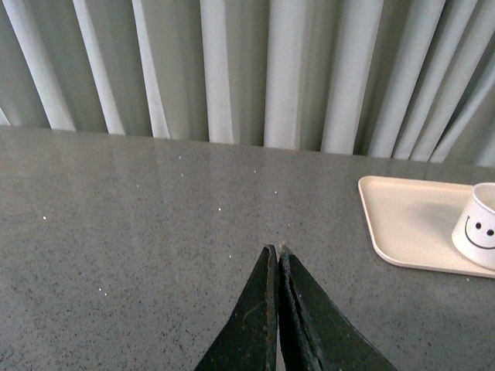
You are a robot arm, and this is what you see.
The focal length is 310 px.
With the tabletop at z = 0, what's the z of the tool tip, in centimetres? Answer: 22.6
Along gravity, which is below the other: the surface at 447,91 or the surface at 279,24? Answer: surface at 447,91
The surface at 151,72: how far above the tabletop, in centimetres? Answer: 16.0
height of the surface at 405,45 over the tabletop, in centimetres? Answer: 22.7
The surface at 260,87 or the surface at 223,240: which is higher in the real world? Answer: surface at 260,87
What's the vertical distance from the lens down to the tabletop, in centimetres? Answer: 29.9
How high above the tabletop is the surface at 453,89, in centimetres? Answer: 15.7
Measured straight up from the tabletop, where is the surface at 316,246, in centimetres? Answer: 0.0
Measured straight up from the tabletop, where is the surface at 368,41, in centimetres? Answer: 23.2
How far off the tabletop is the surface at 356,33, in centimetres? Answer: 24.3
